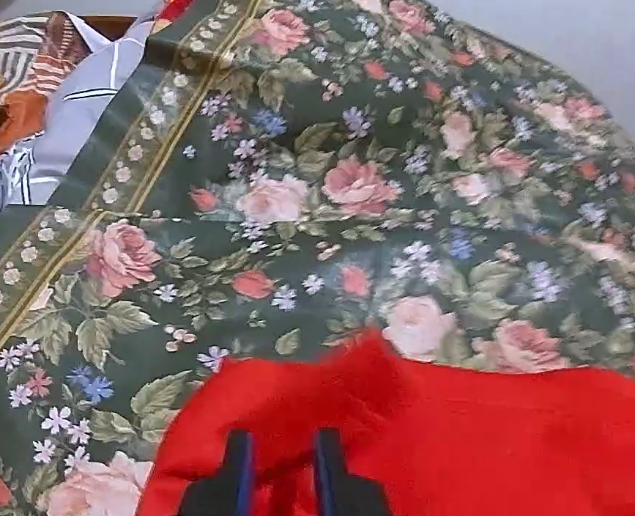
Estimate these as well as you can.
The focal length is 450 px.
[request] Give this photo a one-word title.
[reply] Fabrics
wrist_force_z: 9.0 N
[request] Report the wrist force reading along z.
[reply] The wrist force along z reads 9.0 N.
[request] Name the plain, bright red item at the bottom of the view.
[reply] A red cloth
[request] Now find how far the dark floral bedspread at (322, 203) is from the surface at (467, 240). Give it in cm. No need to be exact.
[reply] 12
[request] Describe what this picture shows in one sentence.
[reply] A dark green cloth printed with pink roses and small flowers is spread out, with a bright red fabric in front of it near the gripper's two dark fingers and other patterned fabrics at the upper left.
